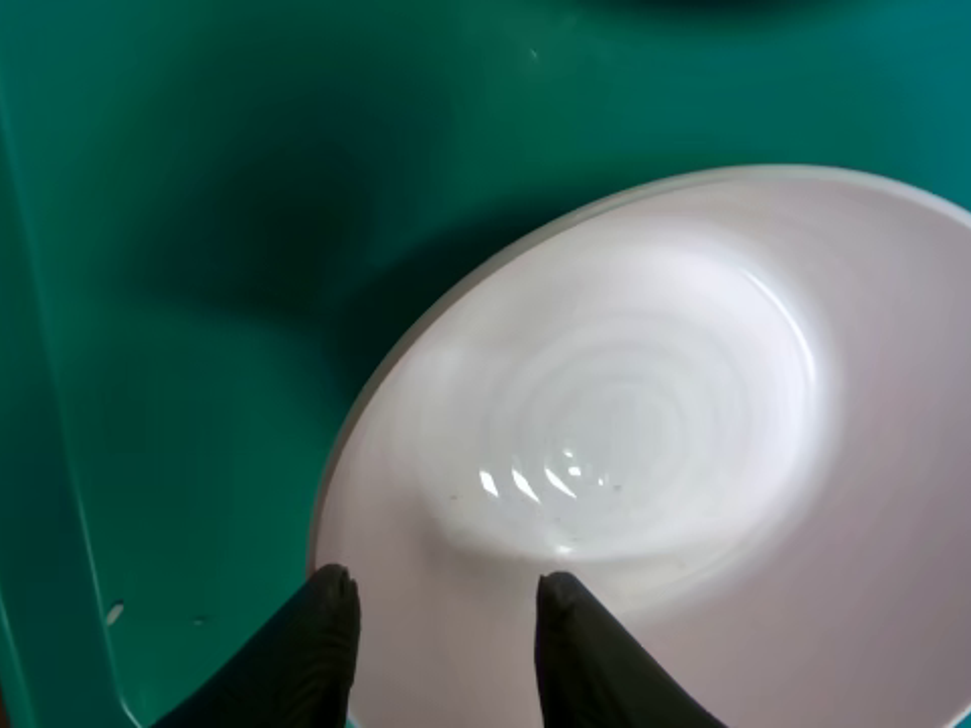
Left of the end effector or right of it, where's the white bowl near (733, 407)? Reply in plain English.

The white bowl is positioned to the gripper's right.

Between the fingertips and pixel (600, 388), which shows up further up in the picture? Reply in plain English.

In the picture, pixel (600, 388) appears further up.

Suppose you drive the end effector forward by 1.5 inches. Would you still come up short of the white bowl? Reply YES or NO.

YES

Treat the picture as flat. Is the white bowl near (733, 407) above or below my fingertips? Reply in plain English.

In the picture, the white bowl near (733, 407) is above the fingertips.

